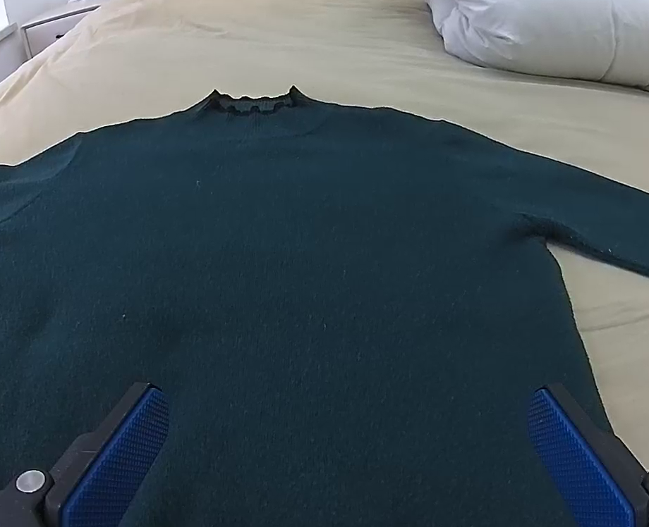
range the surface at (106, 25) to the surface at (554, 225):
0.94 m
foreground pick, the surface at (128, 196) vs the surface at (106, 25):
the surface at (128, 196)
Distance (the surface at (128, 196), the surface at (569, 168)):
0.39 m
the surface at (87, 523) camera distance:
0.07 m
